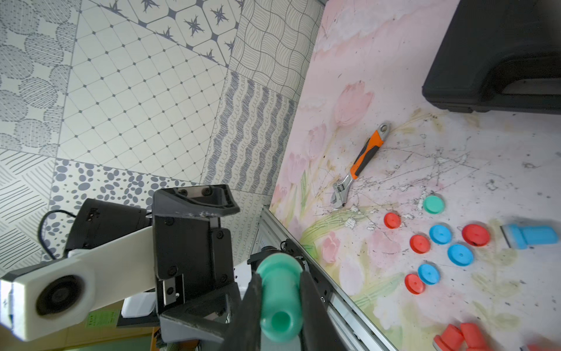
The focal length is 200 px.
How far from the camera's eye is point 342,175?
46.8 cm

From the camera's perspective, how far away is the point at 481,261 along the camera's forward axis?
0.250 meters

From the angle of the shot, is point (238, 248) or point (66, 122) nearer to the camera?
point (66, 122)

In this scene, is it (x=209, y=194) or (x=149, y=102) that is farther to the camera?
(x=149, y=102)

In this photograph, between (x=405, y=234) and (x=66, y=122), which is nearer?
(x=405, y=234)

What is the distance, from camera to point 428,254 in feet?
0.975

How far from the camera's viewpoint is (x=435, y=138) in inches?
12.46

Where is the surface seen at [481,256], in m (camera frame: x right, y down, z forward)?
(0.261, 0.101, 0.250)

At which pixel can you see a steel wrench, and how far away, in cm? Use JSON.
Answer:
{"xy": [362, 161], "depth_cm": 41.1}

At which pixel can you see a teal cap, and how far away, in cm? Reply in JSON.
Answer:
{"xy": [433, 204], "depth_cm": 30.1}

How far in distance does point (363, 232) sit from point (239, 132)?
473 mm

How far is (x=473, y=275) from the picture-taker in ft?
0.830

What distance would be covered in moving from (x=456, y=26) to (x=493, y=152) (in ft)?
0.538

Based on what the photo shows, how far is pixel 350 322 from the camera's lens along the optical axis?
15.11 inches

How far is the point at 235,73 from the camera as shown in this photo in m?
0.621

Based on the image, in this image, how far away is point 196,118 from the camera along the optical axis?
597 mm

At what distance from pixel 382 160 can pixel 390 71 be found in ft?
0.576

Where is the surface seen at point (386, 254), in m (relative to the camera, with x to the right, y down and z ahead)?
(0.195, 0.138, 0.350)

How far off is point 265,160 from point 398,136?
18.17 inches
